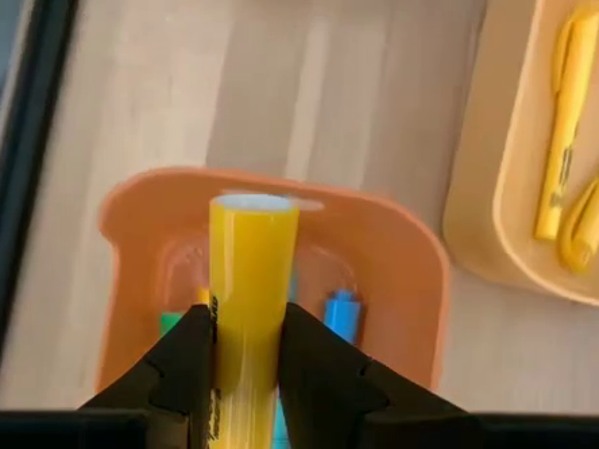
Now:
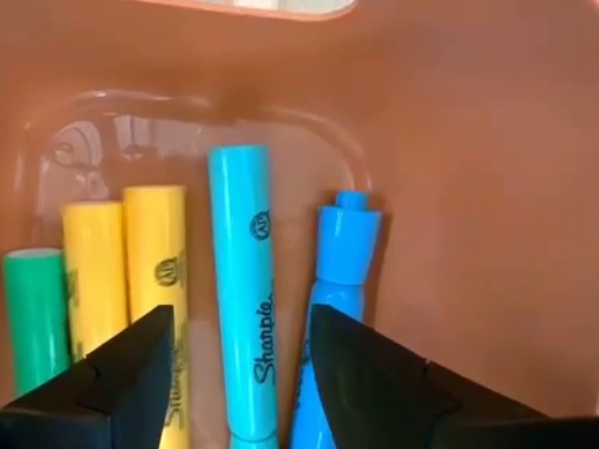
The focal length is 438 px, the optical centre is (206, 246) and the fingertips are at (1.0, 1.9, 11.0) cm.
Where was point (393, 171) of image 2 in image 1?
[367, 283]
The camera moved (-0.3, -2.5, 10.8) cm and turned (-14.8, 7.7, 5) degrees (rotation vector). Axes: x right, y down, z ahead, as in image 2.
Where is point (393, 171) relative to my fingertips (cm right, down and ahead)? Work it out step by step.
Same point in image 1: (367, 283)
Lens distortion: small
With the camera's turn undone = (367, 283) rotated by (14.8, -7.7, -5) degrees = (302, 158)
Shift in x = 302 - 393 = -91 px
Pixels from centre = 302 - 206 = 96 px
Depth = (focal length × move right - pixels from centre × move ahead) / shift = (438 × (-0.3) - 96 × 10.8) / (-91) = (-131.4 - 1036.8) / (-91) = -1168.2 / (-91) = 12.8 cm
Right of the camera = (x - centre x) × depth / focal length = (393 - 206) × 12.8 / 438 = 5.5 cm
Down from the camera = (y - centre y) × depth / focal length = (171 - 246) × 12.8 / 438 = -2.2 cm
From the fingertips = (right, down, depth) - fingertips = (5.5, -2.2, 12.8) - (1.0, 1.9, 11.0) = (4.5, -4.1, 1.8) cm
Would the fingertips close on that exact spot? no
